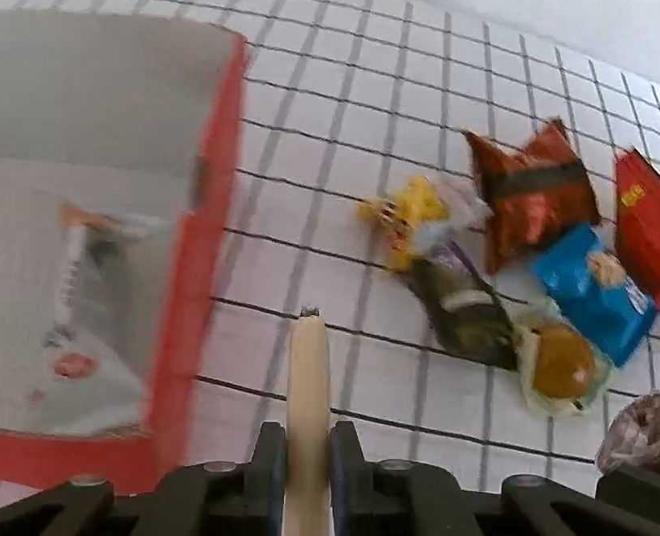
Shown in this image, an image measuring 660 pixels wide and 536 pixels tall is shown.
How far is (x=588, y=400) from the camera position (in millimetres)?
303

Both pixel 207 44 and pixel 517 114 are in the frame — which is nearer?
pixel 207 44

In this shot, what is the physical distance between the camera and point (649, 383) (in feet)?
1.07

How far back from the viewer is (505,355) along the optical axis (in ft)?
1.00

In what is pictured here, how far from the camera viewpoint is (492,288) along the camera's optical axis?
1.043ft

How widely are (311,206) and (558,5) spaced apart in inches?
39.78

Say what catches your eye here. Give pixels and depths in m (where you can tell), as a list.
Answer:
- thin beige sausage stick (309, 402)
- open red box (200, 273)
- white packet (88, 313): 0.239 m
- checked tablecloth (393, 80): 0.448 m

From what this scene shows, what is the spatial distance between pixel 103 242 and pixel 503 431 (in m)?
0.22

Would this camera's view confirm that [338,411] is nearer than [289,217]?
Yes

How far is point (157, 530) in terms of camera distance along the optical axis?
0.247 feet

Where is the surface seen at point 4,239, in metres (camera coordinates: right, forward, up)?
(-0.183, 0.304, 0.017)

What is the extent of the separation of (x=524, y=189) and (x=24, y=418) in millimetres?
295

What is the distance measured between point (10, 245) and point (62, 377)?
0.376ft

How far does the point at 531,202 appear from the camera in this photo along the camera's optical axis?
0.34 metres

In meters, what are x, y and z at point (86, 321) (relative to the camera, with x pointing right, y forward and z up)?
(-0.102, 0.238, -0.022)

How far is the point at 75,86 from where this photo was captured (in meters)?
0.30

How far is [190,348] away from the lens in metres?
0.24

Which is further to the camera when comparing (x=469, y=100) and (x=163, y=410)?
(x=469, y=100)
